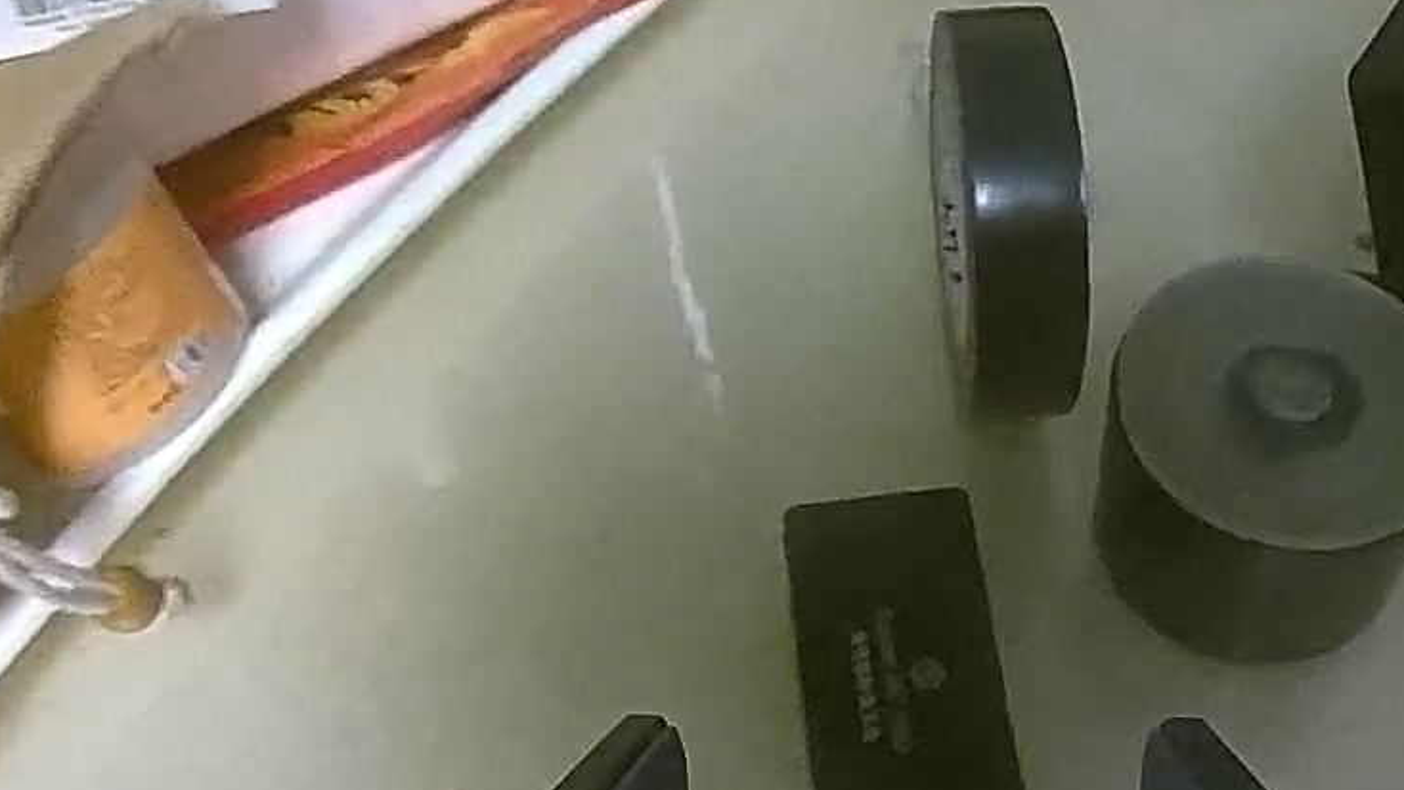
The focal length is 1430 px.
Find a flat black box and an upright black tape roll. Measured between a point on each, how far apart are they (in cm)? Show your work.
Flat black box: pixel (911, 697), depth ≈ 21.8 cm
Upright black tape roll: pixel (1010, 215), depth ≈ 21.6 cm
Gap in the image plane ≈ 7.6 cm
Depth gap = 21.8 − 21.6 = 0.2 cm
Total distance = √(gap in the image plane² + depth gap²) = √(7.6² + 0.2²) = 7.6 cm
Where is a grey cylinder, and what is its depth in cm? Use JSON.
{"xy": [1278, 458], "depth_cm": 21.6}
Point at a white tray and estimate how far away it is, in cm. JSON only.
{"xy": [402, 197], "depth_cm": 27.7}
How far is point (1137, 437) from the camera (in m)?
0.218
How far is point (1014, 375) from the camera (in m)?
0.229
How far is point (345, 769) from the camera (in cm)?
22.5
